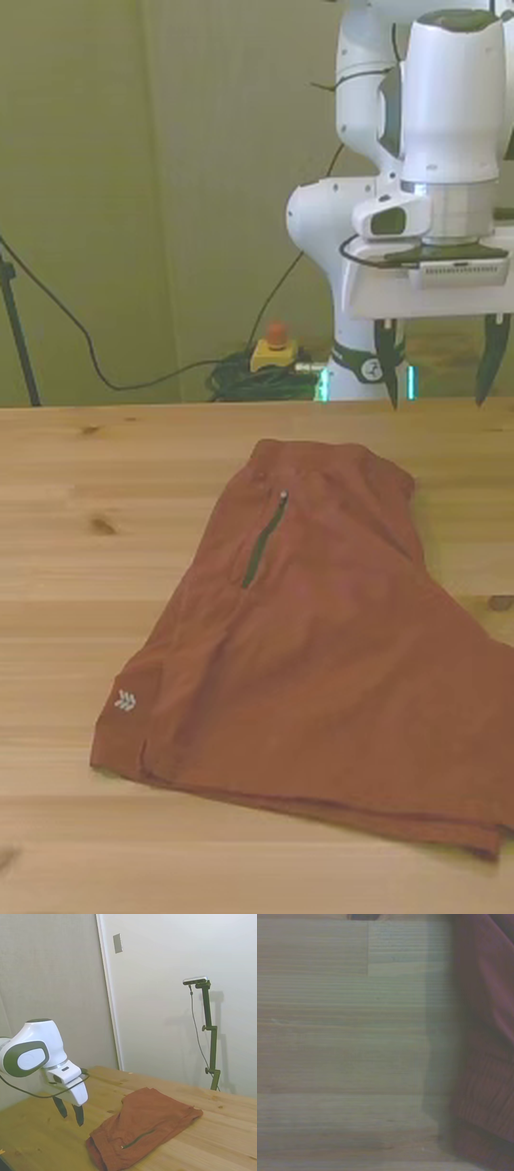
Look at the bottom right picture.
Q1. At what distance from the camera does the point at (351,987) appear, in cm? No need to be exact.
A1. 30 cm

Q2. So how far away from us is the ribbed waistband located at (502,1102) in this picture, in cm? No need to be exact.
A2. 27 cm

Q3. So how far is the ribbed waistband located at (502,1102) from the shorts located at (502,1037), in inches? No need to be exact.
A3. 2 in

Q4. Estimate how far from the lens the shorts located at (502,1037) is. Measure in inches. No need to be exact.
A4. 11 in

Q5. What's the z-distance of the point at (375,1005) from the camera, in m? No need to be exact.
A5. 0.30 m

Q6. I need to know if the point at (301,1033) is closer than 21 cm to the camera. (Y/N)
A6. N

